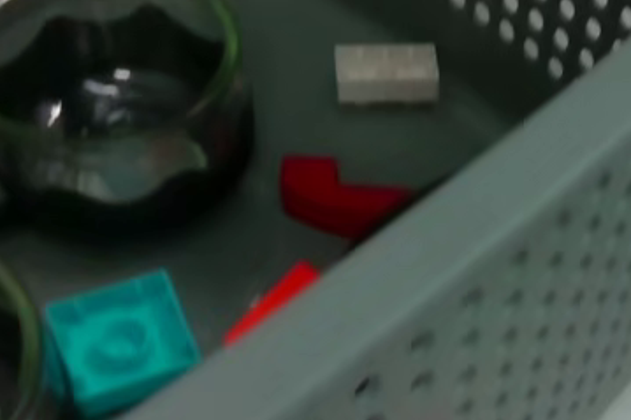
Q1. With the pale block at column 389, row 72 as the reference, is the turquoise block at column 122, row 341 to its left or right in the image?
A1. left

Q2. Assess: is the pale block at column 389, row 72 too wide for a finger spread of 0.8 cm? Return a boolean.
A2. true

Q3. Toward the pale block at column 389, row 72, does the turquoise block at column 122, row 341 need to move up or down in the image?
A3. up

